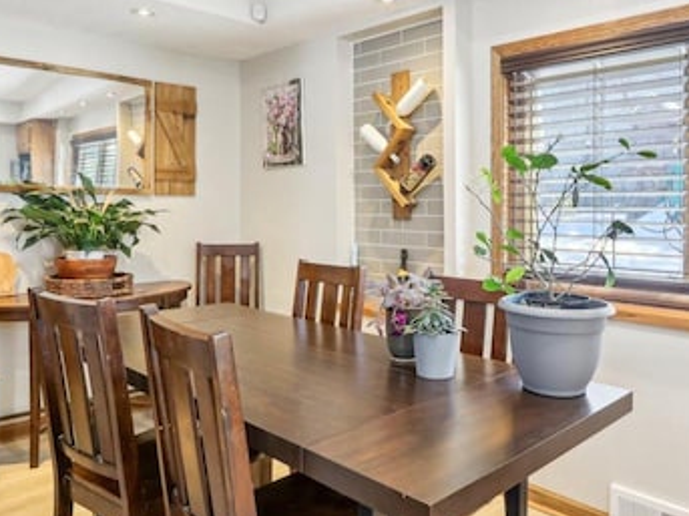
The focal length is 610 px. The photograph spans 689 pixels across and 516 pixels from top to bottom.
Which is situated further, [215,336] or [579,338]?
[579,338]

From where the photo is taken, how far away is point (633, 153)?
2427 millimetres

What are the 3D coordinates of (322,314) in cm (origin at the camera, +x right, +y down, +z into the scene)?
(-9, 23, 261)

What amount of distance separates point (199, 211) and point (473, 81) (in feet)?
6.94

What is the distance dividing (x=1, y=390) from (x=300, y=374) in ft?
7.98

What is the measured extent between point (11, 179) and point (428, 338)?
8.84 ft

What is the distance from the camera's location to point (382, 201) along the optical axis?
3456 millimetres

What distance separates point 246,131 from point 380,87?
127 cm

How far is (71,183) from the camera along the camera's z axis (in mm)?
3556

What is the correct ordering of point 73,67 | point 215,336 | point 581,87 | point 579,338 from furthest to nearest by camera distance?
point 73,67 > point 581,87 > point 579,338 > point 215,336

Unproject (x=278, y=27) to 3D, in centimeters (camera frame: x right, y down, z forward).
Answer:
(-38, -133, 343)

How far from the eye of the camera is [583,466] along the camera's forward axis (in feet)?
8.43

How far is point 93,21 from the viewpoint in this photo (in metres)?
3.35

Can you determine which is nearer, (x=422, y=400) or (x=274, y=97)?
(x=422, y=400)

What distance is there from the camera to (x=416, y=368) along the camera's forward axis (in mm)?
1779

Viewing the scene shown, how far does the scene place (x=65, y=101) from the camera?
11.5 feet

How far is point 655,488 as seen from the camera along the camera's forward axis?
236 cm

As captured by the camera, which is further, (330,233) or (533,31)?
(330,233)

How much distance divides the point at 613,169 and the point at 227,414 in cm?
199

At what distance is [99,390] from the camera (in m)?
1.71

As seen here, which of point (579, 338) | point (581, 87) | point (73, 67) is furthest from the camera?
point (73, 67)

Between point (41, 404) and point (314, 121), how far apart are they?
2.15m

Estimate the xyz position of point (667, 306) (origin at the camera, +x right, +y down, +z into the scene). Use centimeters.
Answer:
(125, 18, 235)
